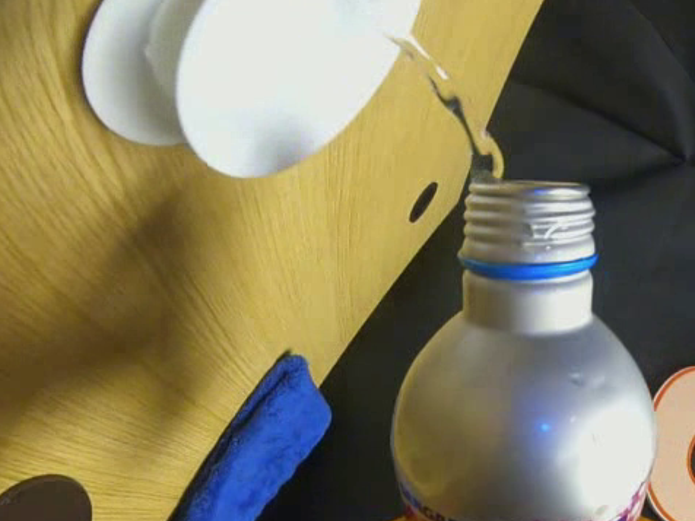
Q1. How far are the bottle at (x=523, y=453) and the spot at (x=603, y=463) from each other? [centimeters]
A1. 1.7 centimeters

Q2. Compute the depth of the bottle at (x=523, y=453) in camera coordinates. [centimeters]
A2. 7.2 centimeters

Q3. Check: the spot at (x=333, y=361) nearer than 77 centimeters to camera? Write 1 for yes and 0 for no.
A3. 1

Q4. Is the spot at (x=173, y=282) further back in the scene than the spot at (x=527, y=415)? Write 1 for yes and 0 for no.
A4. 1

